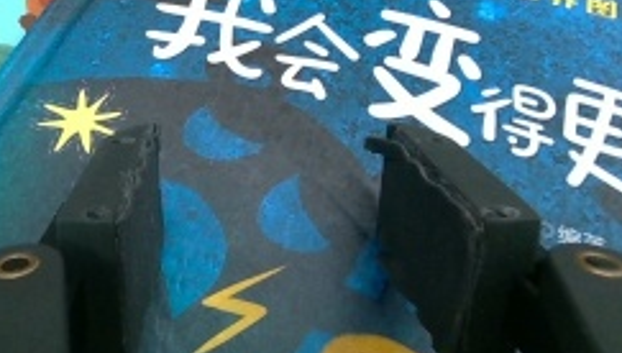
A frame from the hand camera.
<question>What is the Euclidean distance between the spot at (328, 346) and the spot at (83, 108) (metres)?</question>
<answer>0.072 meters</answer>
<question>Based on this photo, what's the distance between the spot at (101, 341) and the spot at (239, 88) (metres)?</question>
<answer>0.071 meters</answer>
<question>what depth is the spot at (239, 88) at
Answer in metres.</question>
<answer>0.126 meters</answer>
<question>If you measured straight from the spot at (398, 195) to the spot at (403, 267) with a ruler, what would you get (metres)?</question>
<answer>0.015 meters</answer>
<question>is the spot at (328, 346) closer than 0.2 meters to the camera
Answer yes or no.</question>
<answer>yes</answer>
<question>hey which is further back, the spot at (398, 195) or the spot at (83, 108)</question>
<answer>the spot at (83, 108)</answer>
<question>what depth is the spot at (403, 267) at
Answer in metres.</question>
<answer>0.098 meters</answer>
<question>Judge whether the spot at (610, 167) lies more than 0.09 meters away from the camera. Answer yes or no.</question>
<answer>yes</answer>
